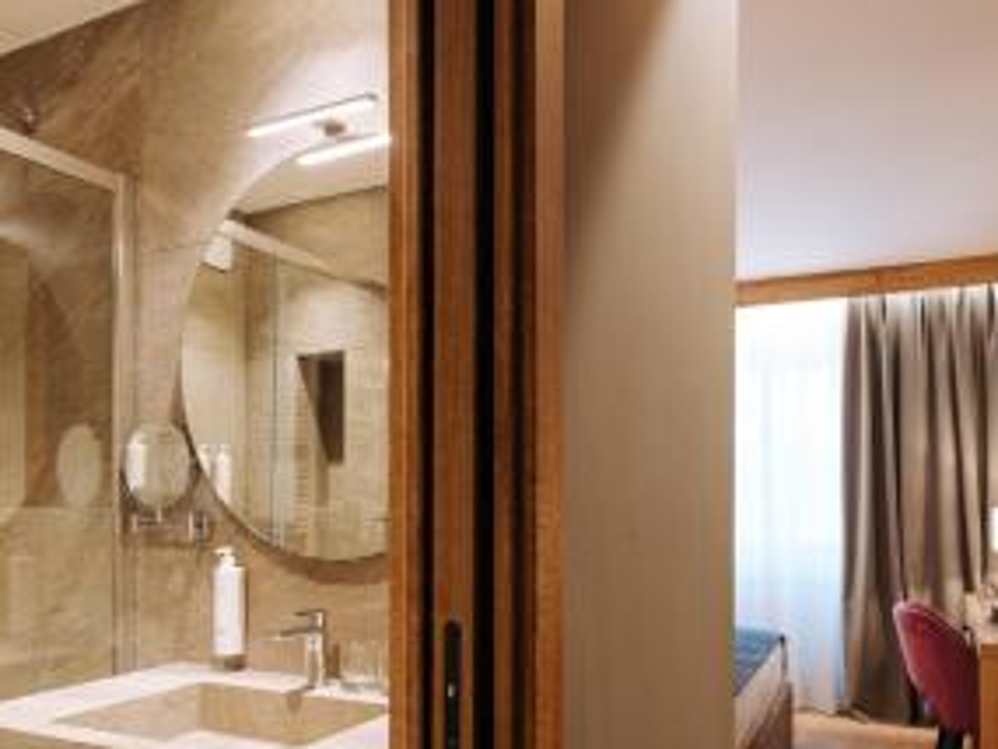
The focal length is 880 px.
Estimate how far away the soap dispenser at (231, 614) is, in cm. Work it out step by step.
Opposite edges: (229, 546), (229, 667)
Physical size ≈ 27.6 cm
Size in pixels = 667 − 546 = 121 px
Depth = focal length × physical size / size in pixels = 880 × 27.6 / 121 = 200.7 cm
